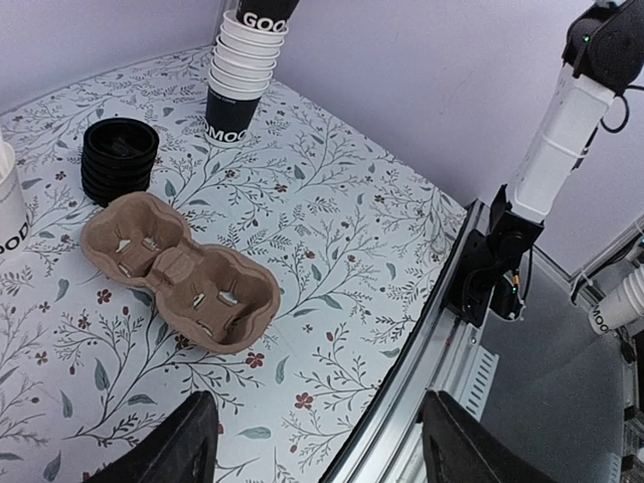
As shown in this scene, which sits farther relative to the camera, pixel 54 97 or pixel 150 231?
pixel 54 97

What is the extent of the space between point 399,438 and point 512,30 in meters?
0.633

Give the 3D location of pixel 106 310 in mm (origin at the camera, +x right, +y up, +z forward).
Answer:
(-213, -74, 292)

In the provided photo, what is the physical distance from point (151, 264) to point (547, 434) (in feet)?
1.842

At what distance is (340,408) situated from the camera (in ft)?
1.030

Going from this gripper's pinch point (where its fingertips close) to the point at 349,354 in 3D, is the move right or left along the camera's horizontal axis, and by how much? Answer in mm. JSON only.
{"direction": "right", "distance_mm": 33}

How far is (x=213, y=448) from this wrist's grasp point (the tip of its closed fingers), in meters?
0.035

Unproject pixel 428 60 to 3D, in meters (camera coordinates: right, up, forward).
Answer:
(0.205, 0.330, 0.565)

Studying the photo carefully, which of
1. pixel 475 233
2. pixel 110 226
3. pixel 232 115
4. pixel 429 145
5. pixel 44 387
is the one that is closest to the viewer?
pixel 44 387

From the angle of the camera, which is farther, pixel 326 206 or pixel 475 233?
pixel 475 233

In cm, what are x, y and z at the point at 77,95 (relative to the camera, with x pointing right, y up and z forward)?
(-42.8, 25.1, 47.0)

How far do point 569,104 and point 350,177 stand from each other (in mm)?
350

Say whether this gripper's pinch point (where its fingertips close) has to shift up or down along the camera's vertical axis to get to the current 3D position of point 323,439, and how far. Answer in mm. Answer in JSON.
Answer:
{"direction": "down", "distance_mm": 141}

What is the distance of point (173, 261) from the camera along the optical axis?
0.306m

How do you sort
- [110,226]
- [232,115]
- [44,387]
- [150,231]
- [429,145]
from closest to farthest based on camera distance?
[44,387] < [110,226] < [150,231] < [232,115] < [429,145]

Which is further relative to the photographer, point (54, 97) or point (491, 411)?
point (54, 97)

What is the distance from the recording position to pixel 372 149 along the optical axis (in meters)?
0.632

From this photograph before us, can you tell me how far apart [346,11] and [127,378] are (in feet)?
2.316

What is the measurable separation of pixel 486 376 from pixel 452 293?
12.6 cm

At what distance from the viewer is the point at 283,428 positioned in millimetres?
284

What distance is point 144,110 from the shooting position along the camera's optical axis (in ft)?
1.627

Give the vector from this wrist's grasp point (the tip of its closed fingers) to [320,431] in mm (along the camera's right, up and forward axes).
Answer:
(1, -134, 199)

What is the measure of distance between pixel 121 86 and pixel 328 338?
564mm

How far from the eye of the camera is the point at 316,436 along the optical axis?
0.288 meters

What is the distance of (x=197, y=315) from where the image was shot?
0.325 metres

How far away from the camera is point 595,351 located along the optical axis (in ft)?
1.621

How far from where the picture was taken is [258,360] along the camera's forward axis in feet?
1.048
